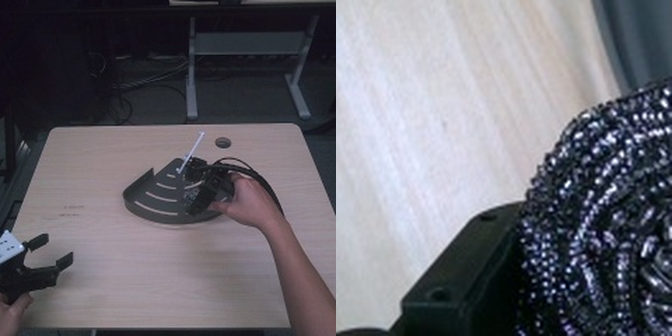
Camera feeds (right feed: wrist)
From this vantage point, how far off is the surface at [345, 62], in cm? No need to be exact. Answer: 23
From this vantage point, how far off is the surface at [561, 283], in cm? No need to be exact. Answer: 8
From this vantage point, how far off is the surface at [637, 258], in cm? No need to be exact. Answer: 8
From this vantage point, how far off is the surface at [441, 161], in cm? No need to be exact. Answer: 22
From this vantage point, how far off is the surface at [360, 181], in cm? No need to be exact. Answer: 22
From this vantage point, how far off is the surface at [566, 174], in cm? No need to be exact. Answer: 8
